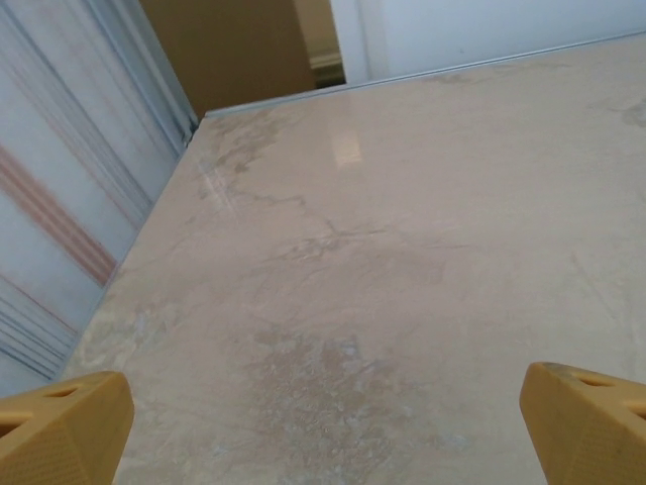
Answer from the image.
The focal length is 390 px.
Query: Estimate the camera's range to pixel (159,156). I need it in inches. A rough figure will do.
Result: 21
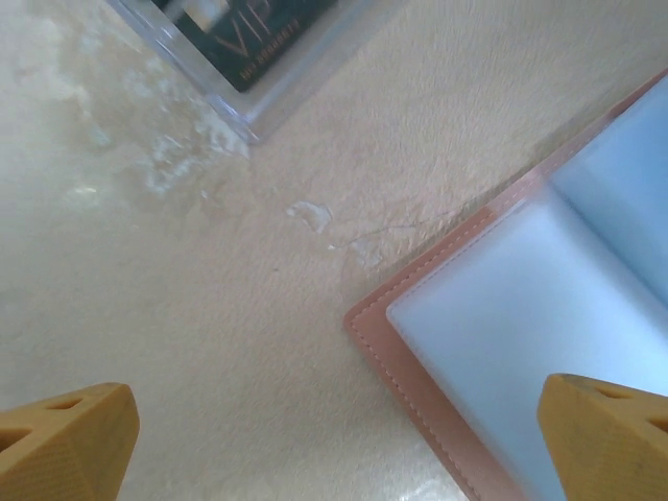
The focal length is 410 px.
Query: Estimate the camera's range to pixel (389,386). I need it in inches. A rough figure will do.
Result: 5
